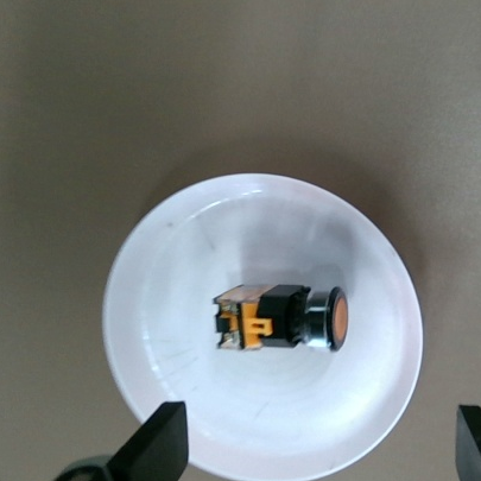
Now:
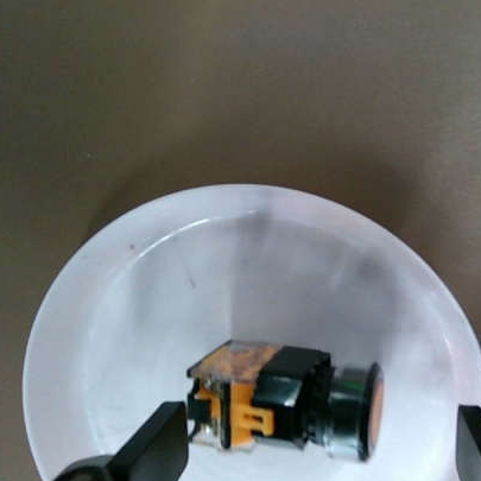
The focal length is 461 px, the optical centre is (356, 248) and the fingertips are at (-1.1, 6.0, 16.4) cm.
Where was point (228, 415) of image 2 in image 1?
[242, 325]
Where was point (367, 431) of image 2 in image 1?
[332, 328]
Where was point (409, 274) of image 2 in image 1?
[359, 229]
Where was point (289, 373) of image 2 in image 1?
[280, 296]
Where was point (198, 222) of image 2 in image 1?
[214, 204]
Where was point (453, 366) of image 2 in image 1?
[394, 289]
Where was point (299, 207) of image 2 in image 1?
[282, 187]
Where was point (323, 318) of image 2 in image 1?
[303, 263]
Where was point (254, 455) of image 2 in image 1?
[262, 351]
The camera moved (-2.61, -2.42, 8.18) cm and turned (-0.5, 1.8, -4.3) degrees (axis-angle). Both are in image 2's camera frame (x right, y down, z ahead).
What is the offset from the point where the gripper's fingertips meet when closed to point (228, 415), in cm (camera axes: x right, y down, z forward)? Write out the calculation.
In image 1: (242, 325)
Lens distortion: small
Without the rotation = (242, 325) rotated by (0.5, -1.8, 4.3) degrees = (221, 312)
Parallax in y = 312 - 415 = -103 px
Pixels from centre = 312 - 248 = 64 px
Depth = (focal length * move down - pixels from centre * move ahead) / parallax = (461 * (-2.42) - 64 * 8.18) / (-103) = (-1115.62 - 523.52) / (-103) = -1639.14 / (-103) = 15.9 cm
Right of the camera = (x - centre x) * depth / focal length = (228 - 356) * 15.9 / 461 = -4.4 cm
Down from the camera = (y - centre y) * depth / focal length = (415 - 248) * 15.9 / 461 = 5.8 cm
Offset = (right, down, depth) - fingertips = (-4.4, 5.8, 15.9) - (-1.1, 6.0, 16.4) = (-3.3, -0.2, -0.5) cm
Is that point where the fingertips would close? maybe
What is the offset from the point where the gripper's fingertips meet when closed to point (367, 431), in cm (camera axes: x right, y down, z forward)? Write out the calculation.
In image 1: (332, 328)
Lens distortion: small
Without the rotation = (332, 328) rotated by (0.5, -1.8, 4.3) degrees = (312, 321)
Parallax in y = 321 - 431 = -110 px
Pixels from centre = 321 - 248 = 73 px
Depth = (focal length * move down - pixels from centre * move ahead) / parallax = (461 * (-2.42) - 73 * 8.18) / (-110) = (-1115.62 - 597.14) / (-110) = -1712.76 / (-110) = 15.6 cm
Right of the camera = (x - centre x) * depth / focal length = (367 - 356) * 15.6 / 461 = 0.4 cm
Down from the camera = (y - centre y) * depth / focal length = (431 - 248) * 15.6 / 461 = 6.2 cm
Offset = (right, down, depth) - fingertips = (0.4, 6.2, 15.6) - (-1.1, 6.0, 16.4) = (1.5, 0.2, -0.8) cm
Is that point where the fingertips would close? yes
